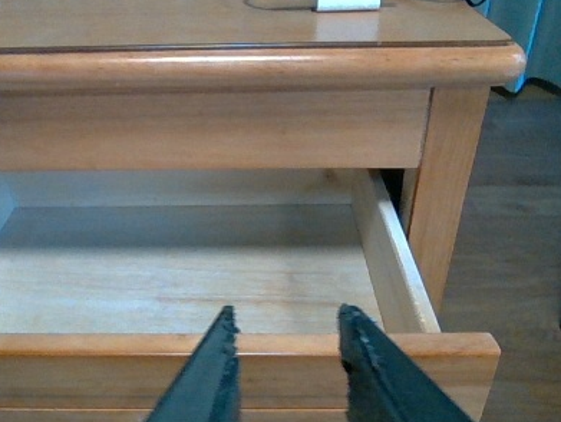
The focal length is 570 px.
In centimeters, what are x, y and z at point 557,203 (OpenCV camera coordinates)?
(52.2, -1.6, 112.4)

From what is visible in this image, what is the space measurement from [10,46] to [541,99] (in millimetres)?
1480

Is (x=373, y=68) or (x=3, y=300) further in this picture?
(x=3, y=300)

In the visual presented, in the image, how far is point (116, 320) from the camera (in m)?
0.424

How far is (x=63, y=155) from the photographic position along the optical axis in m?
0.388

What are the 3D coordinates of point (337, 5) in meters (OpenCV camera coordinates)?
(0.042, -0.152, 0.420)

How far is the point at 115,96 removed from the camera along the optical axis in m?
0.363

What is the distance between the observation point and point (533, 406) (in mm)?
735

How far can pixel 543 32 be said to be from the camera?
1.547 meters

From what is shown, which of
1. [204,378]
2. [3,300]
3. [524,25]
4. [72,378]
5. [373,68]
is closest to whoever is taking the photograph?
[204,378]

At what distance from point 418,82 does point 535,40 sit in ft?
4.525

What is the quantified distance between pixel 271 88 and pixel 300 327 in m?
0.175

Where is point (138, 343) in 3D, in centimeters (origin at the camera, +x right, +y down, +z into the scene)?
(-6.8, 6.3, 26.9)

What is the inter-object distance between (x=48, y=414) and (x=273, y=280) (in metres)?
0.217

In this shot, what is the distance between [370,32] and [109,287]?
277 millimetres

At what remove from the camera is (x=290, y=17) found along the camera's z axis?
1.339 feet

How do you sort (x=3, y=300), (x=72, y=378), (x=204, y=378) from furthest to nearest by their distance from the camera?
(x=3, y=300)
(x=72, y=378)
(x=204, y=378)

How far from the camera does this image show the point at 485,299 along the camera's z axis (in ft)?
2.926

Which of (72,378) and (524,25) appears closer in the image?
(72,378)

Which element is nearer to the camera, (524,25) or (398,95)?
(398,95)

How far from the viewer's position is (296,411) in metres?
0.290

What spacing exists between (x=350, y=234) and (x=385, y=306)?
0.108m

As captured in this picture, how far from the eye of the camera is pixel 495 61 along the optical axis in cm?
35.9
